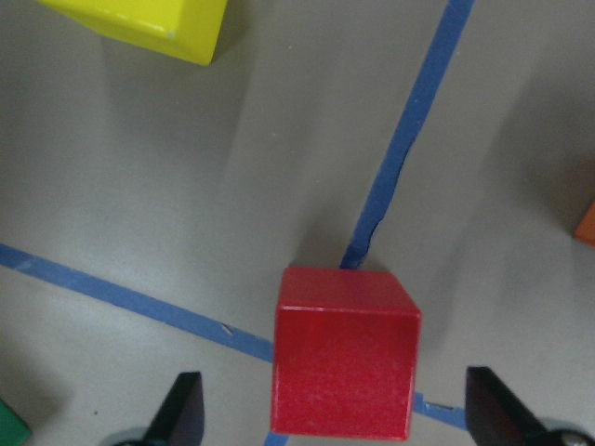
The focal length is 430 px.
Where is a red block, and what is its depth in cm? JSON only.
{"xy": [348, 327], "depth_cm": 14.6}
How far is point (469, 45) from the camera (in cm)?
17.5
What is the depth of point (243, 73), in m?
0.179
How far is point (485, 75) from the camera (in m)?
0.177
